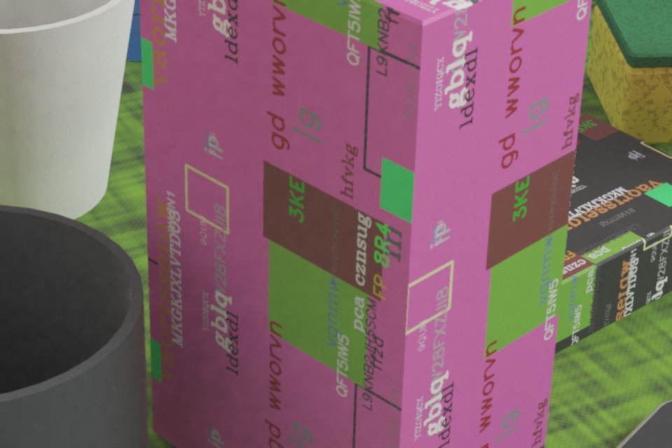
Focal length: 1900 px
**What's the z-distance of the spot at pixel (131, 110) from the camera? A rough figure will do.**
About 741 mm

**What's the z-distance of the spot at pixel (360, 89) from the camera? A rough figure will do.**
About 445 mm

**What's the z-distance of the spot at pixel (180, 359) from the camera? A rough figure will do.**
About 542 mm

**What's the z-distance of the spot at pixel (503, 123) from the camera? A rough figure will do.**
About 461 mm

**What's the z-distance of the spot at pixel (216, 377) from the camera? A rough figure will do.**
About 533 mm

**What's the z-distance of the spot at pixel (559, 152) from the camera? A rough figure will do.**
About 485 mm

